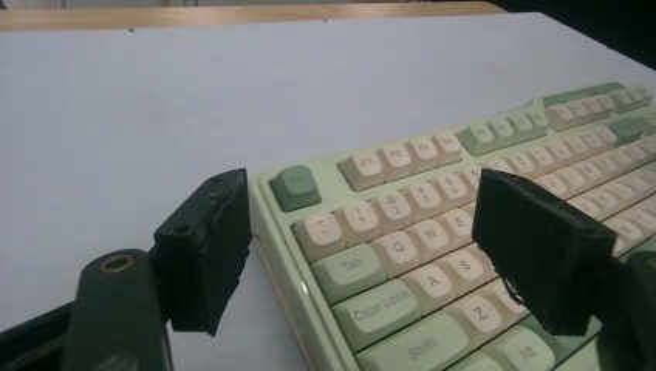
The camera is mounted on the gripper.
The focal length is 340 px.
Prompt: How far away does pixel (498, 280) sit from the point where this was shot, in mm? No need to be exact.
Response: about 145 millimetres

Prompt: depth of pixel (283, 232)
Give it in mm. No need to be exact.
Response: about 146 millimetres

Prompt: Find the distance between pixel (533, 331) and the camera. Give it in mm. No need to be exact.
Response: about 132 millimetres

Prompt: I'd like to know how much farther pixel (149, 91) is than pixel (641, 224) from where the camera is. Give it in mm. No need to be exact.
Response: about 62 millimetres

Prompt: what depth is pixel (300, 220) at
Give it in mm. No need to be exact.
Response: about 145 millimetres

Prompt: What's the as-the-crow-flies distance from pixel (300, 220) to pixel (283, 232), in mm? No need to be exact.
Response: about 9 millimetres

